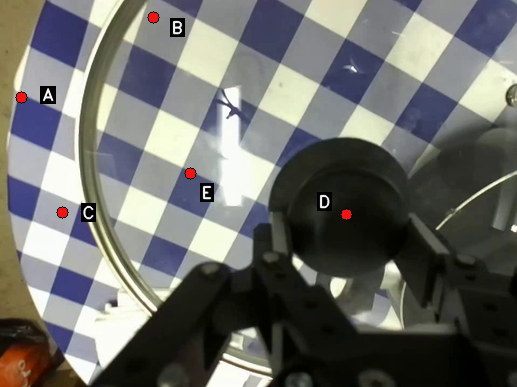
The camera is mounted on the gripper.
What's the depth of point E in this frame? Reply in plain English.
Looks like 39.9 centimeters.

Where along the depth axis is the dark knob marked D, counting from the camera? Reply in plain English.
It's 14.7 centimeters away.

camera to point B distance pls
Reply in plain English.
Its depth is about 33.8 centimeters.

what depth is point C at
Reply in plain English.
Around 42.3 centimeters.

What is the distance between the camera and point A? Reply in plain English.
Estimated at 37.1 centimeters.

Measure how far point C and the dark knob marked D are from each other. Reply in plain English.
It's about 36.6 centimeters.

